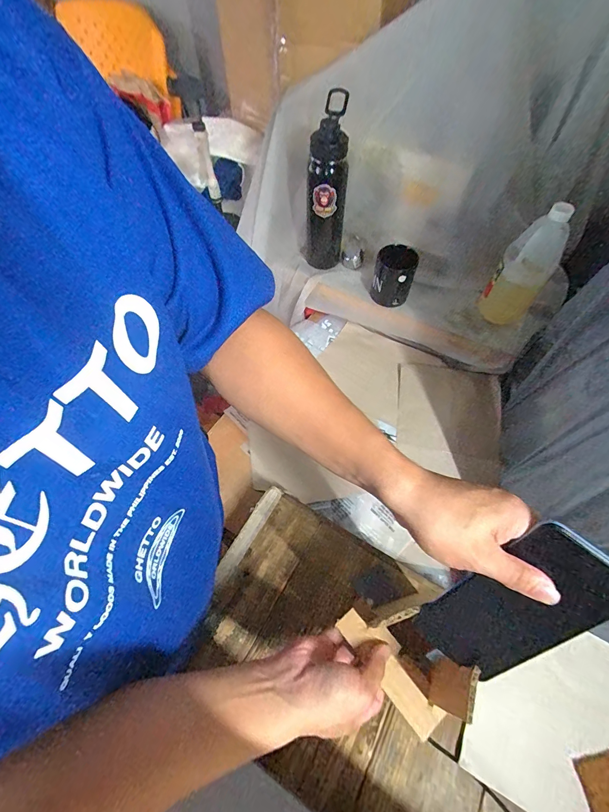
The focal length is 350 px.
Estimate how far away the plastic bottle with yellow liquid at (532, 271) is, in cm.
64.5
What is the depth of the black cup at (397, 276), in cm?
73.1
